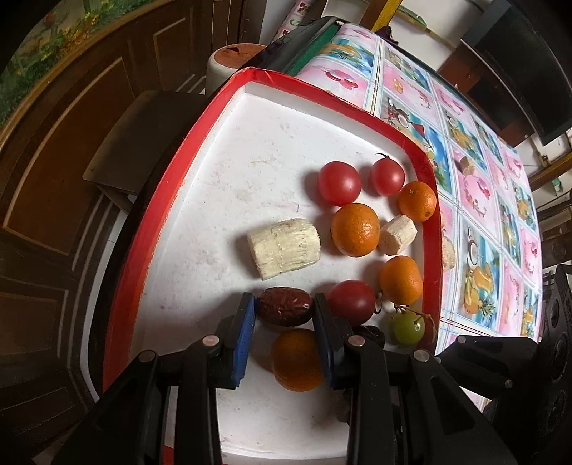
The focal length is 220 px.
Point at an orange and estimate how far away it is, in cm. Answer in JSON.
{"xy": [354, 223], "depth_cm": 12.3}
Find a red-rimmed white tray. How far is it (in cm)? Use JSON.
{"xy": [245, 168], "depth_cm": 14.6}
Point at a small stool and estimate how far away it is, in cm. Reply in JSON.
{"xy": [147, 128], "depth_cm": 44.8}
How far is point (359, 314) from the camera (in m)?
0.12
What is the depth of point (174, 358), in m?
0.07
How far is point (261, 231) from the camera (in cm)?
11.6
